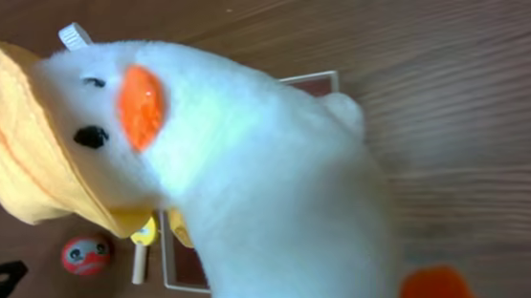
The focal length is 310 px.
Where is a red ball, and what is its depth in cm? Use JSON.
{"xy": [86, 252], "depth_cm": 43.0}
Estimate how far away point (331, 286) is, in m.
0.066
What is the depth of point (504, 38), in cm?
28.3
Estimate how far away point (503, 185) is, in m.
0.284
